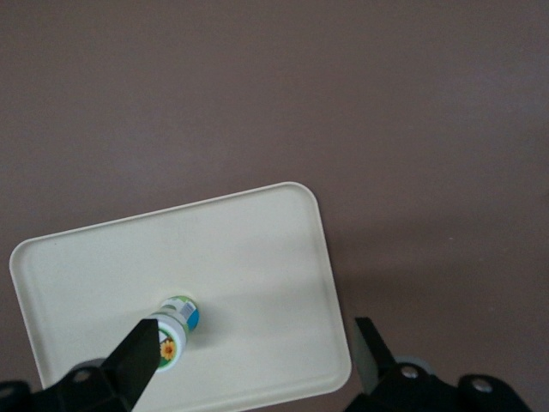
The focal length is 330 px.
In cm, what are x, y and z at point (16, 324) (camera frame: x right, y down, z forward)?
(-33.0, 14.9, 41.3)

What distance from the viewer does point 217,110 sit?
1.297ft

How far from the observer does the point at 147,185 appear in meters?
0.402

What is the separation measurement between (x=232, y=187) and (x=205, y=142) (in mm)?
63

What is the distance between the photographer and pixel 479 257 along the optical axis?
40.6 cm

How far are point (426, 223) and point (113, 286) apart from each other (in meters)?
0.394

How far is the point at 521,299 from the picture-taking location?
1.342ft

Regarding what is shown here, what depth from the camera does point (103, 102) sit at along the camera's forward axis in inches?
15.59

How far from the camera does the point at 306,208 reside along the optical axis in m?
0.401

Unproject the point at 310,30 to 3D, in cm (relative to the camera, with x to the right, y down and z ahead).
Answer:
(3.8, -20.8, 38.9)

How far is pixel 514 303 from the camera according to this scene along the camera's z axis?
40.9cm

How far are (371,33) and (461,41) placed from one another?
0.357 ft

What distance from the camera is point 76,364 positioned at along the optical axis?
1.357 ft

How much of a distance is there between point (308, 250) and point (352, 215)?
0.069 metres

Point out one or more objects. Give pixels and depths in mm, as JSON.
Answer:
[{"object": "tray", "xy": [249, 257], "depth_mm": 406}]
